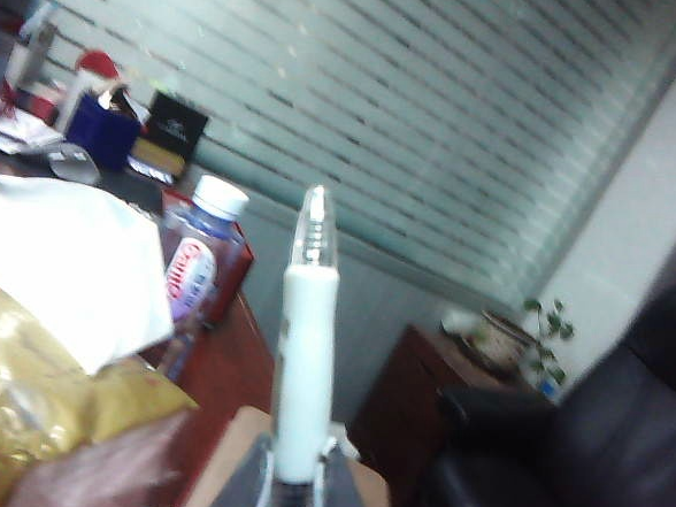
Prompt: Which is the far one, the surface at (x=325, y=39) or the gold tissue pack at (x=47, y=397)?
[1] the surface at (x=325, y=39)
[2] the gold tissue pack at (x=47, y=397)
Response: 1

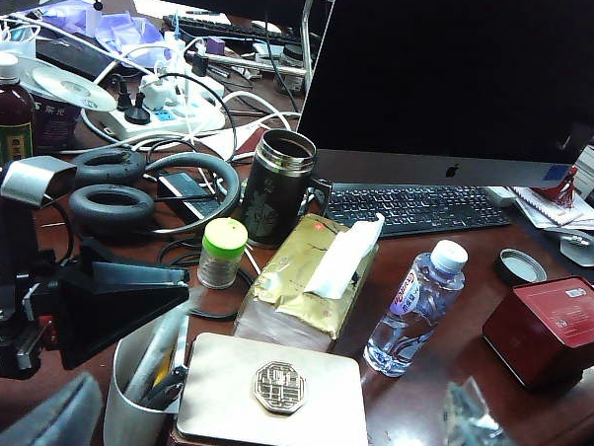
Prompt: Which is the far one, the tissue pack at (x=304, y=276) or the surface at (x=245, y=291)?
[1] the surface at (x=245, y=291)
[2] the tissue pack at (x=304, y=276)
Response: 1

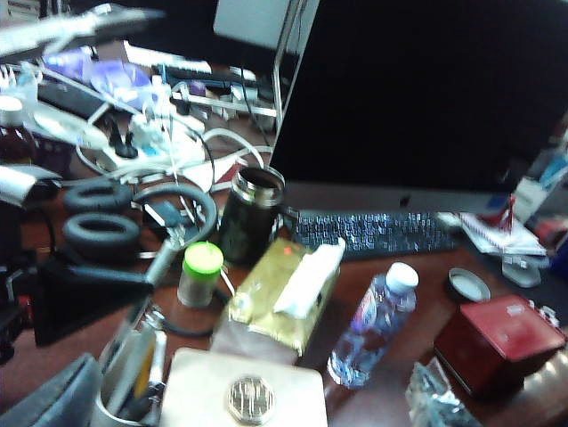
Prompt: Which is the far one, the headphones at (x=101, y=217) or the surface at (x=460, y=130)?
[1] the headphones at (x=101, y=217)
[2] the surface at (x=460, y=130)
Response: 2

